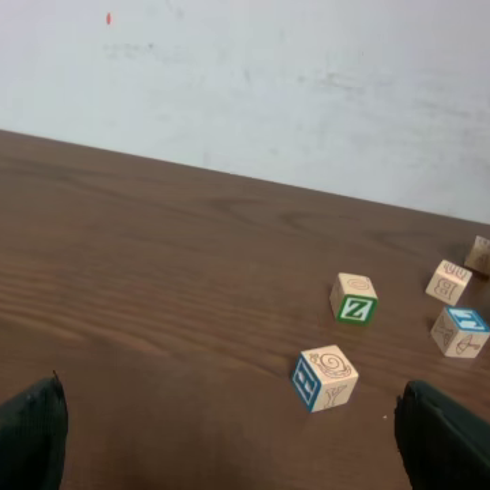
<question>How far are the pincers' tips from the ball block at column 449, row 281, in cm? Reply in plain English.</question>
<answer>roughly 38.9 centimetres</answer>
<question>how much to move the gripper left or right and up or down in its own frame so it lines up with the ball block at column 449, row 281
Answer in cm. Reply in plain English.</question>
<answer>Go 20.8 centimetres to the right and 14.4 centimetres down.</answer>
